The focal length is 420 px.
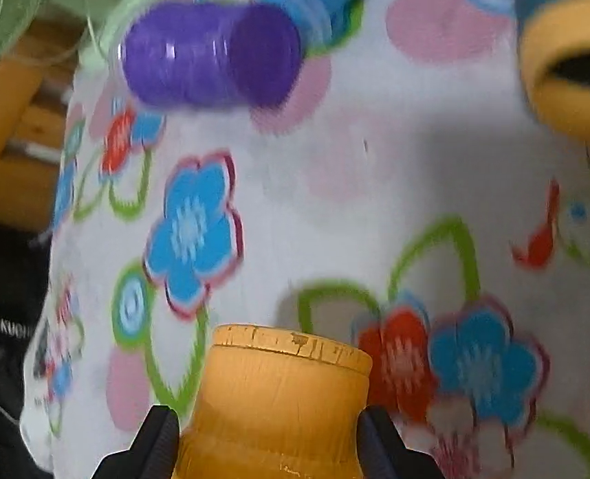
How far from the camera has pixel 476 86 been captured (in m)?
0.146

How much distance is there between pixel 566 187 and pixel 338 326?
0.320ft

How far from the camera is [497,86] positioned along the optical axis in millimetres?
140

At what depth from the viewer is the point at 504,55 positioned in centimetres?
14.1

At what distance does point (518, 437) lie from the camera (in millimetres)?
107

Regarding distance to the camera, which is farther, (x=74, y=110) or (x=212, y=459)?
(x=74, y=110)

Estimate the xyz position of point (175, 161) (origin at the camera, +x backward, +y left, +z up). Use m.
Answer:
(-0.258, 0.074, 0.051)

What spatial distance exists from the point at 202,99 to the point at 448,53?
11.3 cm

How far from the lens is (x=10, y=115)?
22.17 inches

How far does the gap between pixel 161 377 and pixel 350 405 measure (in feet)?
0.469

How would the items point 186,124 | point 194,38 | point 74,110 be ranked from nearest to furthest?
point 194,38, point 186,124, point 74,110

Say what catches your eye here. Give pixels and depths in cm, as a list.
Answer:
- orange cup [271,456]: 9.4 cm

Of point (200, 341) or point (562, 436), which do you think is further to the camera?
point (200, 341)

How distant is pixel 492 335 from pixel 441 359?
1.9cm

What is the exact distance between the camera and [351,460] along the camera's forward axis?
0.103m

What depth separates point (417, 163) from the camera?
6.08 inches

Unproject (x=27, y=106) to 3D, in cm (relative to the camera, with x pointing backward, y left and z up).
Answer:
(-56.0, 41.9, 23.3)

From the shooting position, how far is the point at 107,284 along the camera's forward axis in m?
0.276
